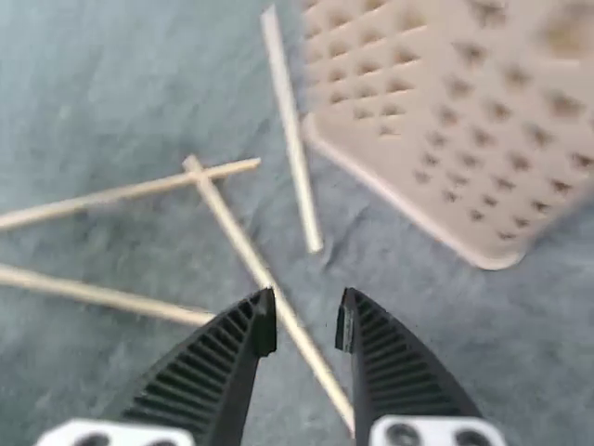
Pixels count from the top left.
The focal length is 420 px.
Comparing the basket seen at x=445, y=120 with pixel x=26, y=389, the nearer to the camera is the basket seen at x=445, y=120.
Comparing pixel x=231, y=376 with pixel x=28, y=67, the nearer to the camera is pixel x=231, y=376.
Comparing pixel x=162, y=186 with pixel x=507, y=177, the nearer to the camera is pixel x=507, y=177.
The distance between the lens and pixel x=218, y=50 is 27.9 cm.
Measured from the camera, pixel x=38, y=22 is 29.6 cm away.
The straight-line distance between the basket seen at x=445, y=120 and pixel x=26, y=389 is 22.8 cm.
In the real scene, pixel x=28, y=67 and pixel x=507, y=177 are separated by 29.6 cm, point to point.
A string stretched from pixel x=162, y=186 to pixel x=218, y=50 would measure 10.3 cm.
